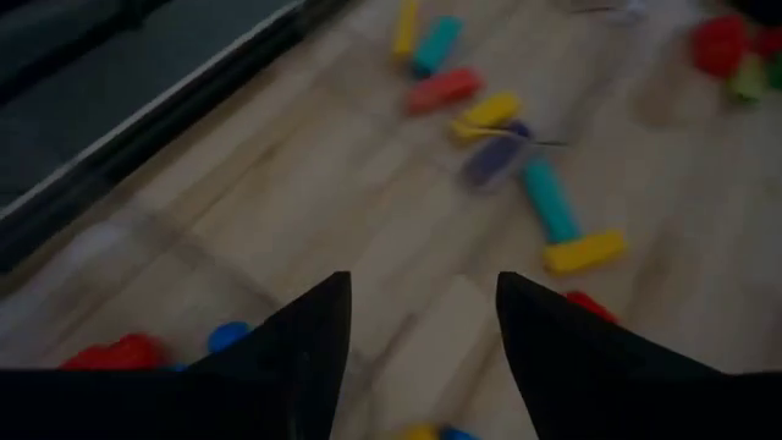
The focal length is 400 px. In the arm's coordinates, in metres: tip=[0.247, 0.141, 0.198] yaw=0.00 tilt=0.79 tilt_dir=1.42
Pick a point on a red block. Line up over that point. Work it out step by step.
Red block: at (452, 86)
Where the gripper would land: (366, 363)
Error right in the image ≈ 0.070 m
Error up in the image ≈ 0.241 m
Image right, in the arm's axes = (cos(yaw), sin(yaw)) = (cos(0.00), sin(0.00)) = (1.000, 0.000)
Image up, in the arm's axes = (-sin(yaw), cos(yaw)) = (0.000, 1.000)
Move = error right · image right + error up · image up = 0.070 · (1.000, 0.000) + 0.241 · (0.000, 1.000) = (0.070, 0.241) m
Goal = tip + move = (0.247, 0.141) + (0.070, 0.241) = (0.317, 0.382) m
Length of the move = √(0.070² + 0.241²) = 0.251 m
Lined up before the move (within 0.02 m)? 0.251 ≥ 0.02, so no
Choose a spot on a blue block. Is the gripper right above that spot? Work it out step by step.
Blue block: at (539, 177)
Where the gripper would land: (366, 363)
Error right in the image ≈ 0.148 m
Error up in the image ≈ 0.157 m
Image right, in the arm's axes = (cos(yaw), sin(yaw)) = (cos(0.00), sin(0.00)) = (1.000, 0.000)
Image up, in the arm's axes = (-sin(yaw), cos(yaw)) = (0.000, 1.000)
Move = error right · image right + error up · image up = 0.148 · (1.000, 0.000) + 0.157 · (0.000, 1.000) = (0.148, 0.157) m
Goal = tip + move = (0.247, 0.141) + (0.148, 0.157) = (0.395, 0.298) m
Length of the move = √(0.148² + 0.157²) = 0.216 m
Lined up (within 0.02 m)? 0.216 ≥ 0.02, so no
